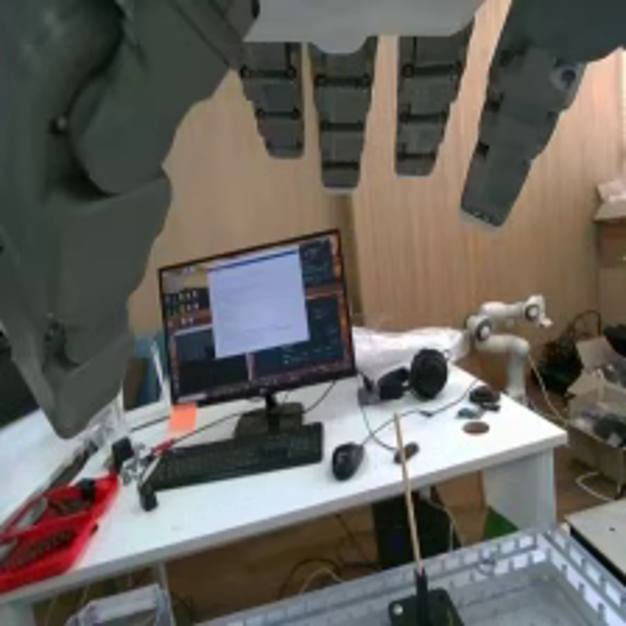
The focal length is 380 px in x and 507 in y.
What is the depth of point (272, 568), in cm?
181.0
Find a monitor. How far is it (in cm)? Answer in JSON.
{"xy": [266, 319], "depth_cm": 110.2}
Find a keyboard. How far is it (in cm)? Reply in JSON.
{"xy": [252, 454], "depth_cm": 95.1}
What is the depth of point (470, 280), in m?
2.814
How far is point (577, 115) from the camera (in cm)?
288.6
